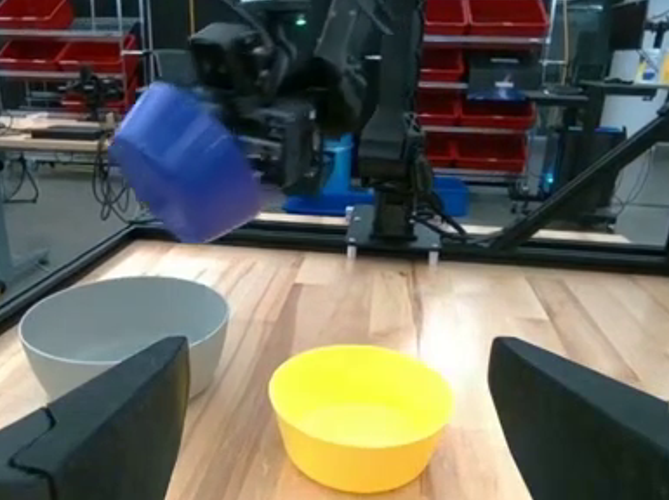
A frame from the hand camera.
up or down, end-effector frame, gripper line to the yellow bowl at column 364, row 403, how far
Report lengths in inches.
Down by 7.1 inches.
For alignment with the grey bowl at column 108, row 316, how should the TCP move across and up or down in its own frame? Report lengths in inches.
Left by 6.8 inches, down by 5.9 inches.
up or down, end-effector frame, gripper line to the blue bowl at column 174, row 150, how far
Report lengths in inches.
Up by 0.2 inches.
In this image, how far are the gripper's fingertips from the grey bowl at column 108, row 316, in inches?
16.4 inches.
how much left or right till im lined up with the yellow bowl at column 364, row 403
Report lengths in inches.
Right by 1.6 inches.
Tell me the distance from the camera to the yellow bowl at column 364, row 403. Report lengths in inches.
16.4 inches.
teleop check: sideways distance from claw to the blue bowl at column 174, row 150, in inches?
Left by 3.3 inches.
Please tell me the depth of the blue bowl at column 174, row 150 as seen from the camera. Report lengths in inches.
13.7 inches.
